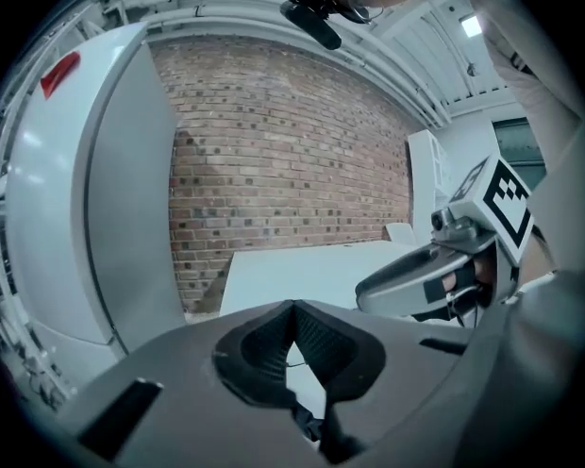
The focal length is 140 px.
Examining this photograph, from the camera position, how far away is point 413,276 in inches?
3.80

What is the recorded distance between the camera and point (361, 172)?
105.8cm

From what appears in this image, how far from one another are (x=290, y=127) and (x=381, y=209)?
1.044 meters

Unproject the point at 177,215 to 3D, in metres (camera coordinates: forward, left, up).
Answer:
(0.648, 0.623, 0.098)

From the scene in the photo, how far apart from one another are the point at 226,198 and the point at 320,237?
64.7cm

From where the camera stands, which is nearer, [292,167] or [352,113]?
[292,167]

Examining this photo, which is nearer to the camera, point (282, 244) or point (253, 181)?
point (253, 181)

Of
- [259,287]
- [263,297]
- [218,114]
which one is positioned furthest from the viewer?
[218,114]

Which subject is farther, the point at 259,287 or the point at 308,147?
the point at 308,147

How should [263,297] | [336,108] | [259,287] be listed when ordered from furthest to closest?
[336,108] → [259,287] → [263,297]

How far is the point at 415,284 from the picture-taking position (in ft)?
0.303

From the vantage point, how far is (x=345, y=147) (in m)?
0.976

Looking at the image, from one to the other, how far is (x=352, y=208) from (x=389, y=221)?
0.534 metres

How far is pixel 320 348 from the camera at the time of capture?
7.0 centimetres

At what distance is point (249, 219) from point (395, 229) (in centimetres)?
130.4

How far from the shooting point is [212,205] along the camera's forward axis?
71.3 centimetres

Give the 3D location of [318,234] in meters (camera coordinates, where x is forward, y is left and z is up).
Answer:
(0.973, -0.179, -0.004)

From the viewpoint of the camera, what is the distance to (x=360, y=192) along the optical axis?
107.5 cm

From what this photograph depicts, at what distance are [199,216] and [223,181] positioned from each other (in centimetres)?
23.3

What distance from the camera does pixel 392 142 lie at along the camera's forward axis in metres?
1.190

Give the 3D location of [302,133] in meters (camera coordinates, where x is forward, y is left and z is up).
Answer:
(0.839, -0.069, 0.677)

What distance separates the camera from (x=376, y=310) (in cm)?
11.8

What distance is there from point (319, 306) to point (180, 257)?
874 mm
